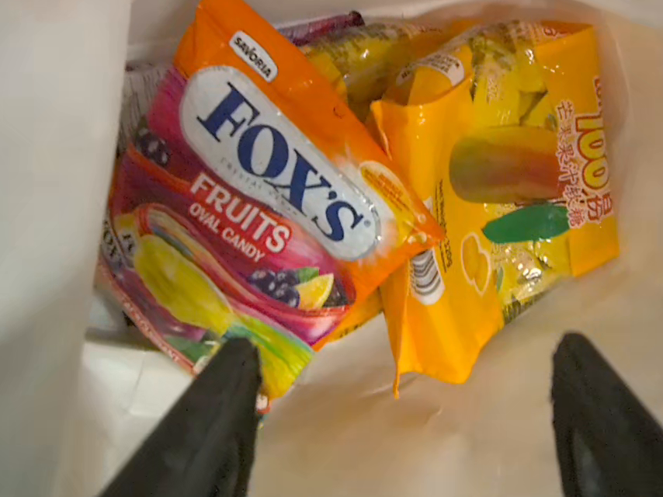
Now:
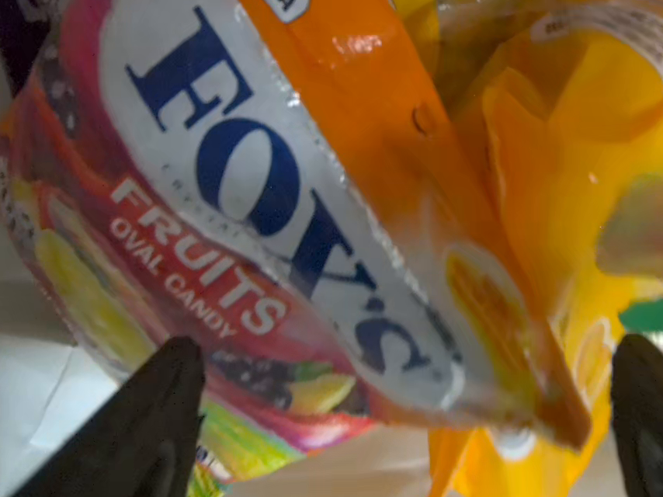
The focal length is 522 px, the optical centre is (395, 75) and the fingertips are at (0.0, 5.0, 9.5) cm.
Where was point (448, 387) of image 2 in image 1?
[375, 230]
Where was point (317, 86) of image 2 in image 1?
[287, 105]
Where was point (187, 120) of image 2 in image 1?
[230, 133]
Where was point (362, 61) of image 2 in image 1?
[306, 91]
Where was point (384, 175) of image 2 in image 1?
[325, 137]
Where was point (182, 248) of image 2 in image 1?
[230, 210]
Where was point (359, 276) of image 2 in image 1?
[322, 183]
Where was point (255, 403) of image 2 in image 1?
[278, 307]
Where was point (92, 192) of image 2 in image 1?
[180, 191]
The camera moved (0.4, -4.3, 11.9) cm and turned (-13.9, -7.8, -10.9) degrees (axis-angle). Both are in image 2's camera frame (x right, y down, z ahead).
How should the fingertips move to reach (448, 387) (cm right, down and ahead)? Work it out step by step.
Same point in image 1: (375, 230)
Lens distortion: small
Corrected for the turn = (375, 230) rotated by (13.9, 7.8, 10.9) degrees = (429, 100)
Parallax in y = 100 - 387 = -287 px
Pixels from centre = 100 - 75 = 25 px
Depth = (focal length × move down - pixels from centre × move ahead) / parallax = (522 × (-4.3) - 25 × 11.9) / (-287) = (-2244.6 - 297.5) / (-287) = -2542.1 / (-287) = 8.9 cm
Right of the camera ≈ 0.9 cm
Down from the camera ≈ 5.0 cm
From the fingertips = (right, down, depth) - fingertips = (0.9, 5.0, 8.9) - (0.0, 5.0, 9.5) = (0.9, 0.0, -0.6) cm
Would closing now pinch that exact spot? yes
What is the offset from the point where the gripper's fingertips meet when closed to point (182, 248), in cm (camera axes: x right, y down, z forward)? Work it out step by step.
Same point in image 1: (230, 210)
Lens distortion: small
Corrected for the turn = (230, 210) rotated by (13.9, 7.8, 10.9) degrees = (299, 54)
Parallax in y = 54 - 248 = -194 px
Pixels from centre = 54 - 75 = -21 px
Depth = (focal length × move down - pixels from centre × move ahead) / parallax = (522 × (-4.3) - (-21) × 11.9) / (-194) = (-2244.6 - (-249.9)) / (-194) = -1994.7 / (-194) = 10.3 cm
Right of the camera ≈ -4.2 cm
Down from the camera ≈ 3.2 cm
From the fingertips = (right, down, depth) - fingertips = (-4.2, 3.2, 10.3) - (0.0, 5.0, 9.5) = (-4.2, -1.8, 0.8) cm
Would closing now pinch that exact spot? no
